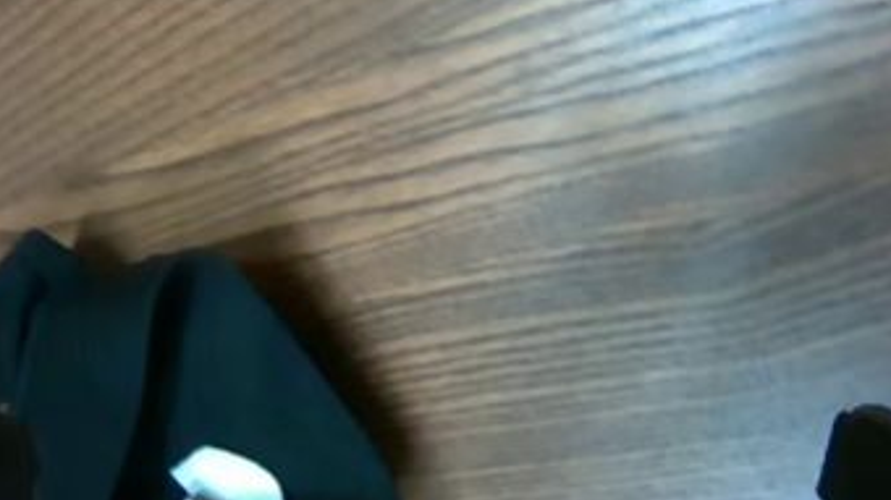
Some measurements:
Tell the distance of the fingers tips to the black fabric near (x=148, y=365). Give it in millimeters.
205 millimeters
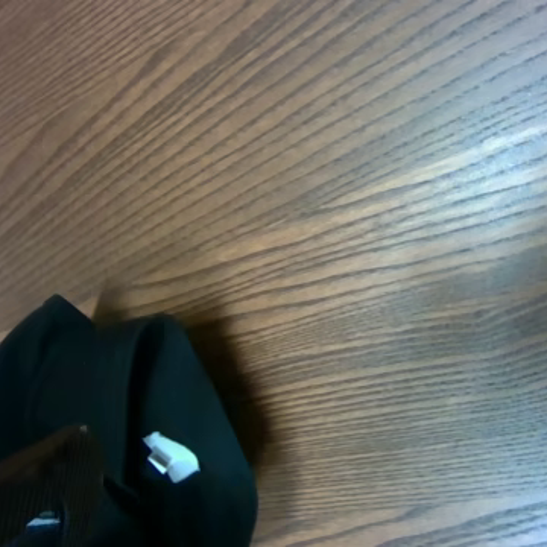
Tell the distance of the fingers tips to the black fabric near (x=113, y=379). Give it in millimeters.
203 millimeters
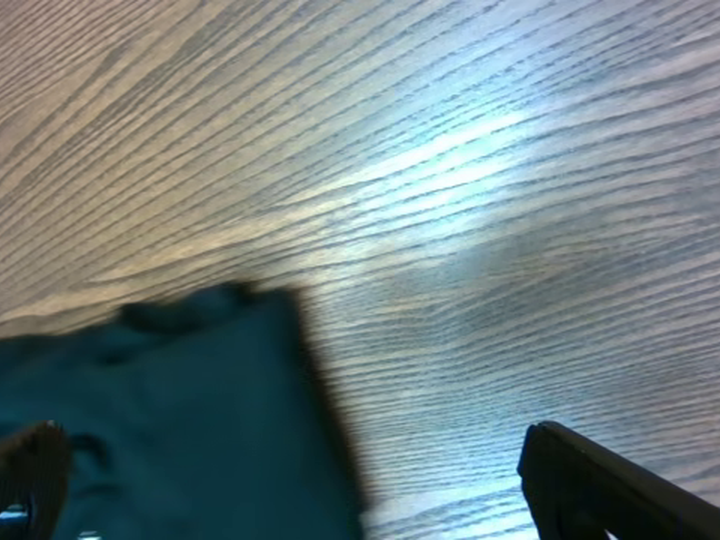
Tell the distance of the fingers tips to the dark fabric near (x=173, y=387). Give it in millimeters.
197 millimeters
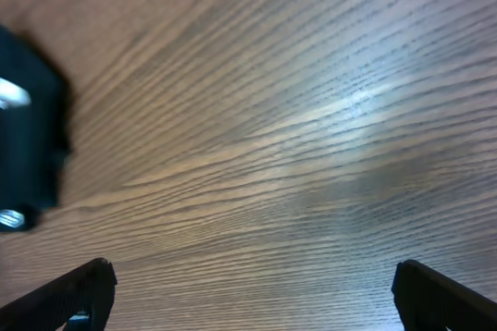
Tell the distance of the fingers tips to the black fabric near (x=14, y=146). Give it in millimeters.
313 millimeters
